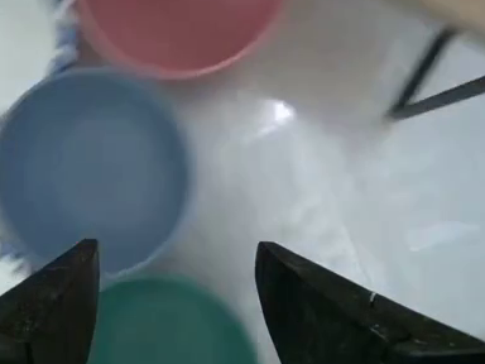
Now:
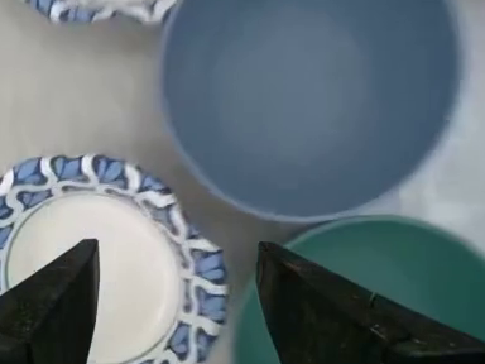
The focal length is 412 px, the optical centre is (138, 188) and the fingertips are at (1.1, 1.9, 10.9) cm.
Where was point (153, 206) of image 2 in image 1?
[10, 268]
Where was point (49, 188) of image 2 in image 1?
out of view
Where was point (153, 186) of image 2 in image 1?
[9, 252]
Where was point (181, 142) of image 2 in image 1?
[8, 223]
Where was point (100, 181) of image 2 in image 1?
out of view
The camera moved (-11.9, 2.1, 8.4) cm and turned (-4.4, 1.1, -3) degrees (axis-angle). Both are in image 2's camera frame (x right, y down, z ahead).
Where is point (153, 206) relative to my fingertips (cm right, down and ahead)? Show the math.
Same point in image 1: (10, 268)
Lens distortion: small
Corrected for the turn = (10, 268) rotated by (4.4, -1.1, 3) degrees = (0, 229)
Parallax in x = 0 - 153 = -153 px
Pixels from centre = 0 - 138 = -138 px
Depth = (focal length * move right - pixels from centre * move ahead) / parallax = (412 * (-11.9) - (-138) * 8.4) / (-153) = (-4902.8 - (-1159.2)) / (-153) = -3743.6 / (-153) = 24.5 cm
Right of the camera = (x - centre x) * depth / focal length = (153 - 138) * 24.5 / 412 = 0.9 cm
Down from the camera = (y - centre y) * depth / focal length = (206 - 188) * 24.5 / 412 = 1.1 cm
Offset = (right, down, depth) - fingertips = (0.9, 1.1, 24.5) - (1.1, 1.9, 10.9) = (-0.2, -0.8, 13.6) cm
If I closed now, would that point be between the fingertips? no
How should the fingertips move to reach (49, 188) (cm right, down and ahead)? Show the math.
Same point in image 1: out of view, so can't triangulate
Depth: about 26.0 cm
Right of the camera = (x - centre x) * depth / focal length = (49 - 138) * 26.0 / 412 = -5.6 cm
Down from the camera = (y - centre y) * depth / focal length = (188 - 188) * 26.0 / 412 = 0.0 cm
Offset = (right, down, depth) - fingertips = (-5.6, 0.0, 26.0) - (1.1, 1.9, 10.9) = (-6.7, -1.9, 15.1) cm
If I closed now, would that point be between the fingertips? no
